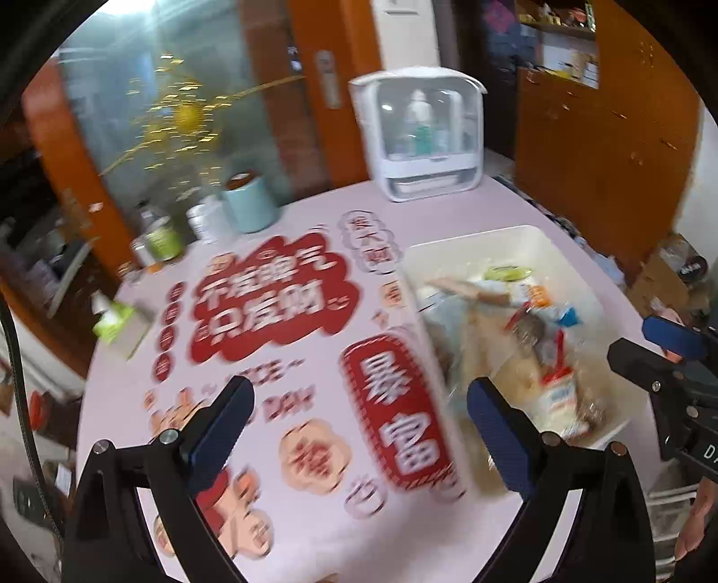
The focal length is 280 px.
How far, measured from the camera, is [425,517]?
0.223 m

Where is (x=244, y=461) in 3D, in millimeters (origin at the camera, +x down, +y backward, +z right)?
(200, -290, -144)

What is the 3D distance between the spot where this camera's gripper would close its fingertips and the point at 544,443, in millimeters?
90

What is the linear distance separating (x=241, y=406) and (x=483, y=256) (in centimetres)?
39.2

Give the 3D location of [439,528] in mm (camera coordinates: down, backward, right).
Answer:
(238, -211, 87)

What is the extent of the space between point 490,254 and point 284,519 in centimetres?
45.8

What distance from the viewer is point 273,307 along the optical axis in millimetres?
452

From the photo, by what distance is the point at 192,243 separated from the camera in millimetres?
668

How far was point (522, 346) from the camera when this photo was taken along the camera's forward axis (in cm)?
26.0

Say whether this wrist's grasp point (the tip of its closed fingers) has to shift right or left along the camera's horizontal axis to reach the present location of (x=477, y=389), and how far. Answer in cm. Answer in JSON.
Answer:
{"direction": "right", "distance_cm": 4.9}

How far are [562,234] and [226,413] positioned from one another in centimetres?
63.8

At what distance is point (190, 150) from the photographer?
0.520m

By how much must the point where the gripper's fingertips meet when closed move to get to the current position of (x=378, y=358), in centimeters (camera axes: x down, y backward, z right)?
(3.7, -23.1, 2.9)

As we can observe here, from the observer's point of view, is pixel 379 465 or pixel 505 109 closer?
pixel 379 465

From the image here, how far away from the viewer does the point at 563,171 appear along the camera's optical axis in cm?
134.8

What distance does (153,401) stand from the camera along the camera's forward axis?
0.360 metres

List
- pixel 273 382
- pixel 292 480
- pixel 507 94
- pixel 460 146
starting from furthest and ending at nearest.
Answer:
pixel 507 94, pixel 460 146, pixel 273 382, pixel 292 480

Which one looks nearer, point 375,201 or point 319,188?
point 375,201

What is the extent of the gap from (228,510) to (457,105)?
30.73 inches

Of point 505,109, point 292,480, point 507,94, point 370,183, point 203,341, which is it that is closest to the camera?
point 292,480

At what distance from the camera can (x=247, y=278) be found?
51.5cm

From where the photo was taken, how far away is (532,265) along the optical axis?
1.261ft

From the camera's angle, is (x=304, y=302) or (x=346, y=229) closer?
(x=304, y=302)

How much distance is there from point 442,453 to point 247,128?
75.8cm

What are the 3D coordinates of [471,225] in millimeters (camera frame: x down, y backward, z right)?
(-160, -512, 233)

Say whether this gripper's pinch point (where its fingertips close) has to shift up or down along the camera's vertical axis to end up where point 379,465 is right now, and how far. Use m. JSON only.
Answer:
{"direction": "down", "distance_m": 0.146}

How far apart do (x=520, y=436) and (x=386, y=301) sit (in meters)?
0.358
